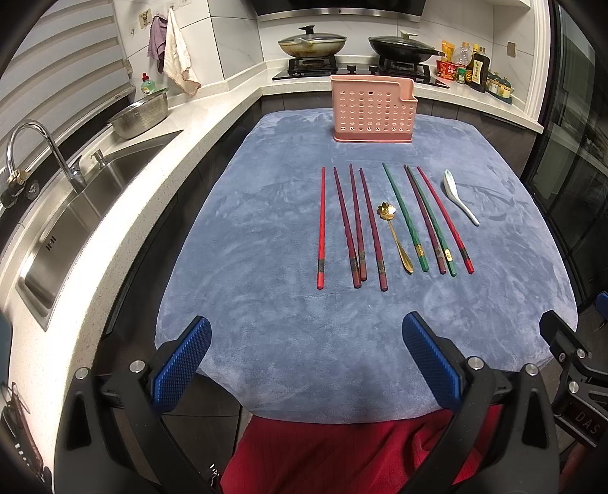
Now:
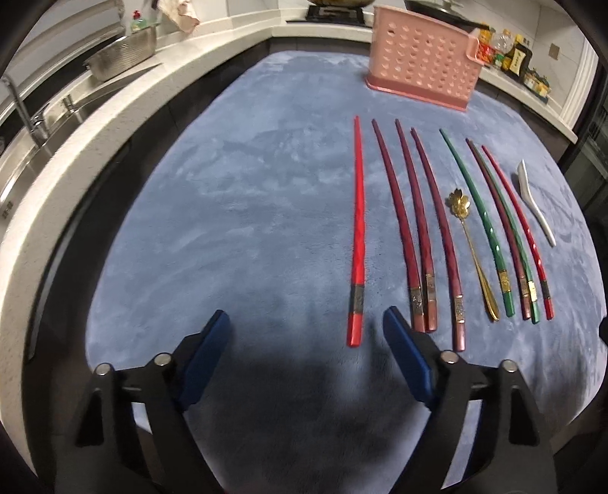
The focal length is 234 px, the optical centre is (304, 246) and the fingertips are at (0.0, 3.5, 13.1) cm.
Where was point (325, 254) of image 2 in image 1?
[303, 248]
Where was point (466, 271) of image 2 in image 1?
[388, 248]
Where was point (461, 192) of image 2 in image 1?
[387, 204]
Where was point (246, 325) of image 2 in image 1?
[265, 283]
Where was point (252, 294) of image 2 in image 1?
[267, 269]
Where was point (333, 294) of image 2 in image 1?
[309, 265]
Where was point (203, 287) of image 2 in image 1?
[241, 270]
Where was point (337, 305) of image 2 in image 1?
[310, 270]
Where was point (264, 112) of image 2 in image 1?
[264, 172]
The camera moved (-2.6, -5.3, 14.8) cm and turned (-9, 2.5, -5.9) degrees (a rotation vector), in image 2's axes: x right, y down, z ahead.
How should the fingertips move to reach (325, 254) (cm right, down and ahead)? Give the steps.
In image 1: (303, 248)
Lens distortion: small
With the camera's turn undone = (303, 248) rotated by (9, -2.5, 5.9) degrees = (294, 210)
Disparity in y = 210 − 254 = -44 px
Pixels from centre = 210 − 246 = -36 px
Depth = (focal length × move down − pixels from centre × move ahead) / disparity = (234 × (-5.3) − (-36) × 14.8) / (-44) = (-1240.2 − (-532.8)) / (-44) = -707.4 / (-44) = 16.1 cm
Right of the camera = (x − centre x) × depth / focal length = (325 − 304) × 16.1 / 234 = 1.4 cm
Down from the camera = (y − centre y) × depth / focal length = (254 − 246) × 16.1 / 234 = 0.6 cm
Offset = (right, down, depth) − fingertips = (1.4, 0.6, 16.1) − (0.0, 3.5, 13.1) = (1.4, -2.9, 3.0) cm
Between the fingers? no
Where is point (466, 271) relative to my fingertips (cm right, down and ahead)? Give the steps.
In image 1: (388, 248)
Lens distortion: too large to triangulate
Estimated depth ≈ 15.0 cm
Right of the camera ≈ 12.6 cm
Down from the camera ≈ 2.0 cm
Offset = (right, down, depth) − fingertips = (12.6, 2.0, 15.0) − (0.0, 3.5, 13.1) = (12.6, -1.5, 1.9) cm
Between the fingers? no
